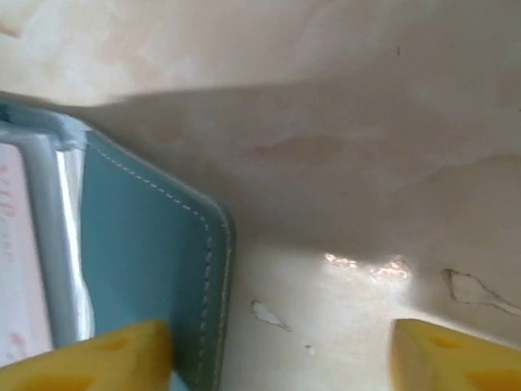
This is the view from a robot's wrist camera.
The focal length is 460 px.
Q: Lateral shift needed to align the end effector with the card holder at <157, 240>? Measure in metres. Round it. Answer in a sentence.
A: The lateral move that lines the hand up with the card holder at <157, 240> is 0.03 metres left.
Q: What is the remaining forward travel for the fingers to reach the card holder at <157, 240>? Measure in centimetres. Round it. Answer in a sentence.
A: Looking down the gripper's axis, the fingertips are behind the card holder at <157, 240> by 4 centimetres.
